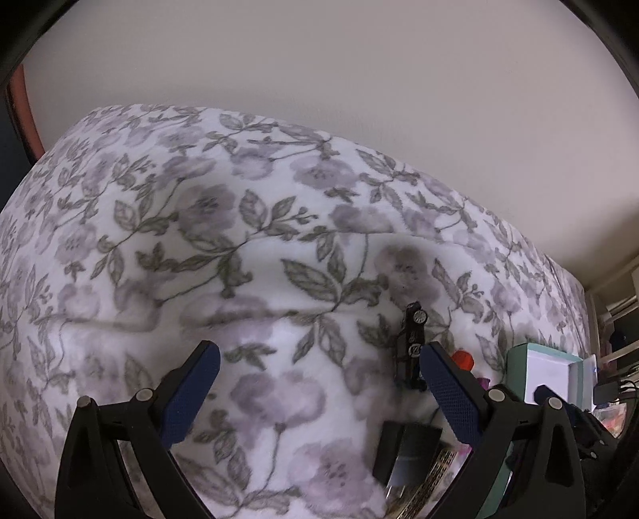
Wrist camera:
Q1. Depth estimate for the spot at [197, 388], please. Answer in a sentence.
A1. The depth is 8.1 centimetres.

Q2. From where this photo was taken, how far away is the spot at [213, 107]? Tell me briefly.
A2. 30.8 centimetres from the camera.

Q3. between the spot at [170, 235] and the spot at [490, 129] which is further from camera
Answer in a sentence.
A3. The spot at [490, 129] is further away.

